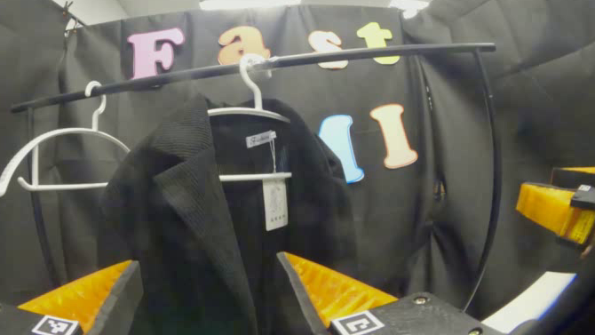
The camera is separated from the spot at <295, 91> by 120.4 centimeters.
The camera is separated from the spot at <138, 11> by 218.3 centimeters.
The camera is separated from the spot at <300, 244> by 42.8 centimeters.
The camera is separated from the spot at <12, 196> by 62.3 centimeters.
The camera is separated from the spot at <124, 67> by 101.8 centimeters.
